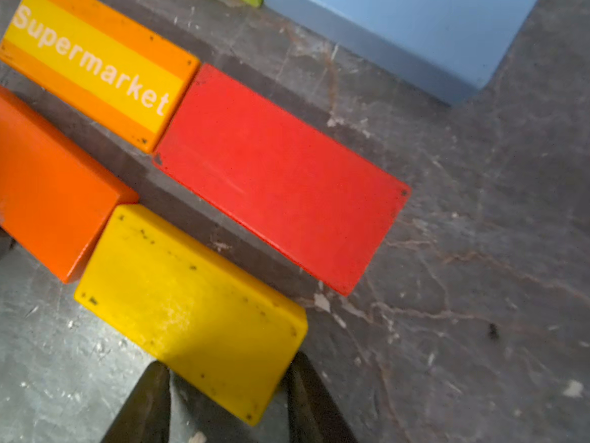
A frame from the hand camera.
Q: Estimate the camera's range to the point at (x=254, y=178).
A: 0.086 m.
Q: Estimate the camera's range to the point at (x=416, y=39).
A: 0.086 m.
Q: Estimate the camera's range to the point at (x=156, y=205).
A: 0.099 m.
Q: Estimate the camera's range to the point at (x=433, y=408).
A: 0.104 m.
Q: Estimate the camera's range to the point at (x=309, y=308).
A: 0.102 m.
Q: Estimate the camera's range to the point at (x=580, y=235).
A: 0.103 m.
